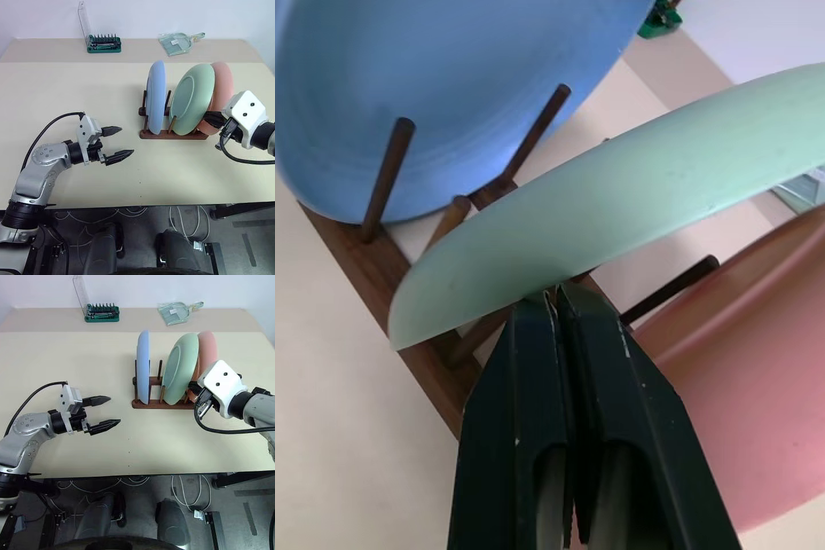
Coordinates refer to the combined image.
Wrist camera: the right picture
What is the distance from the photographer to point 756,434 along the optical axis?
0.321ft

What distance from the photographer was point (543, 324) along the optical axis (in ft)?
0.252

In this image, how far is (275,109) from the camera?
0.118 m

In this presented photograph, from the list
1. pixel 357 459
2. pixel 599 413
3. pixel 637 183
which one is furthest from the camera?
pixel 357 459

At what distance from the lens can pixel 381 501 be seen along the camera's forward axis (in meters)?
0.184

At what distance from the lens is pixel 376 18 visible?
0.146m

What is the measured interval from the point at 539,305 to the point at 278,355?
16.1 cm

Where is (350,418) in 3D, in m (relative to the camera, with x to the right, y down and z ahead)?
(-0.088, 0.063, 0.194)

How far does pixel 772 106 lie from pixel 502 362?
7.1cm

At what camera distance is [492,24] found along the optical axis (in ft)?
0.635

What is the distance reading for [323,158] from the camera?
16.9 cm

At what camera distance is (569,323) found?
80 millimetres

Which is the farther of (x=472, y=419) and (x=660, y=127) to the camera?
(x=660, y=127)

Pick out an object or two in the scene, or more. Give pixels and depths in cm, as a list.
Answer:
- green plate (632,189): 8.5 cm

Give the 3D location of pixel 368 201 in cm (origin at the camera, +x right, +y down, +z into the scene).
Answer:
(-8.5, -3.5, 20.6)

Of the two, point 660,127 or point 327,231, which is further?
point 327,231

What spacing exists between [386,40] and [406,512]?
0.188m

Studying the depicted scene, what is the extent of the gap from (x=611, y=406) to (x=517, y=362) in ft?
0.050
